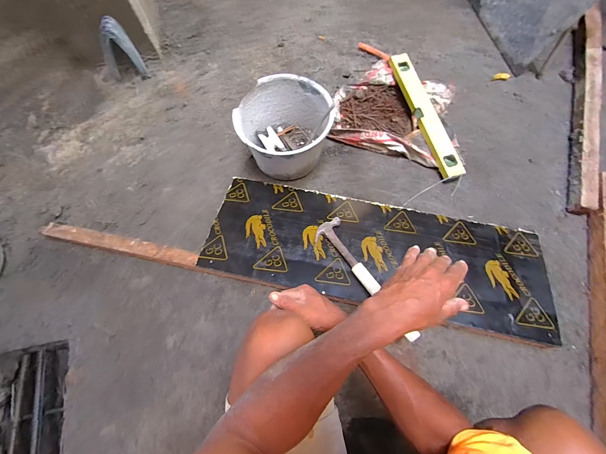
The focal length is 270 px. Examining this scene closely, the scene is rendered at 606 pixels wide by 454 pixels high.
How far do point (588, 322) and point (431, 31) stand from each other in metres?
1.158

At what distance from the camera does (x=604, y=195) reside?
80.0 cm

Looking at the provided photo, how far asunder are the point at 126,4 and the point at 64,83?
1.412 feet

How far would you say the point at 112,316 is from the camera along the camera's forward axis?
742 millimetres

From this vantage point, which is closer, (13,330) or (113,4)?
(13,330)

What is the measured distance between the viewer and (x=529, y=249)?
78.1 centimetres

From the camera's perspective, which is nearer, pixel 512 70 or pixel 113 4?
pixel 113 4

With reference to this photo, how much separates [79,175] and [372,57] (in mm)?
1160

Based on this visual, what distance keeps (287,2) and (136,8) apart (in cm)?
62.3

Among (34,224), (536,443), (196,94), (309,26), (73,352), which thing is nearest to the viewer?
(536,443)

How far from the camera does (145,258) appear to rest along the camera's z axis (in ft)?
2.587

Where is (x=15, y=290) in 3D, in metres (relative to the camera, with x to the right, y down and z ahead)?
(-0.835, 0.184, 0.779)

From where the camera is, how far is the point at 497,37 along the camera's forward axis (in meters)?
1.064

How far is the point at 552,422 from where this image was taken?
0.375 meters

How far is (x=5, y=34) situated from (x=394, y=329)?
6.207 feet

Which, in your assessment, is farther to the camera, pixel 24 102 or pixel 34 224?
pixel 24 102

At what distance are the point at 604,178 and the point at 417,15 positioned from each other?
3.080 feet

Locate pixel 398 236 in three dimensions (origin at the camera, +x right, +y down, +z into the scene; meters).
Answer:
(0.280, 0.028, 0.788)

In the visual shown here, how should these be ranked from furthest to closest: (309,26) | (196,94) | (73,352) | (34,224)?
(309,26)
(196,94)
(34,224)
(73,352)

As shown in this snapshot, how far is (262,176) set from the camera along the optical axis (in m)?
0.897

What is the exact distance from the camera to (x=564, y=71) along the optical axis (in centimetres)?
102.4

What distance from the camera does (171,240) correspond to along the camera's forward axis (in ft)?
2.723

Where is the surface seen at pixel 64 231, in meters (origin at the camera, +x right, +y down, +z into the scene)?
(-0.714, 0.013, 0.803)
